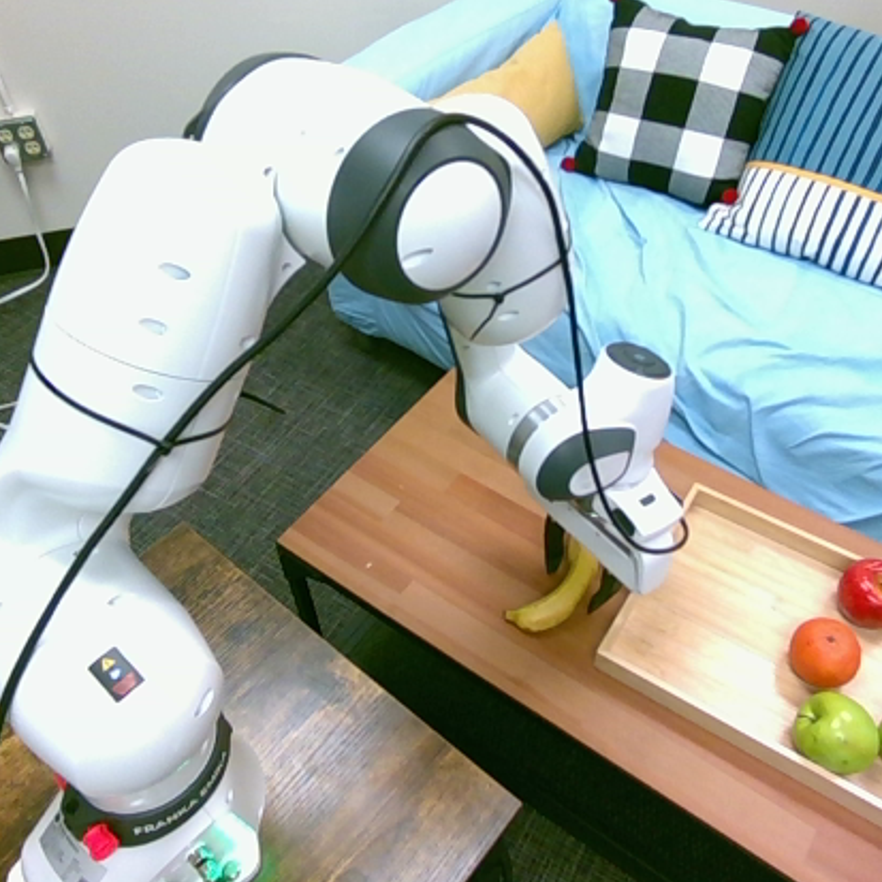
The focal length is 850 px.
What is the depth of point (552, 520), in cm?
102.0
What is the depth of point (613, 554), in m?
0.927
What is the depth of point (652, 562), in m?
0.884
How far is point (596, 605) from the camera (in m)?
0.994
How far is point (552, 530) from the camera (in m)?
1.026
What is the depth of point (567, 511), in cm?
97.7
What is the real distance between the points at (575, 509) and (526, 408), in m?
0.201
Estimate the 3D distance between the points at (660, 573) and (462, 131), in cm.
59.3
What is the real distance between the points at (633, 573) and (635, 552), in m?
0.030
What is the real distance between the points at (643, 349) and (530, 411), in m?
0.135
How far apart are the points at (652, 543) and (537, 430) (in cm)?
19.4
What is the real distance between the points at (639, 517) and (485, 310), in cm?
34.9
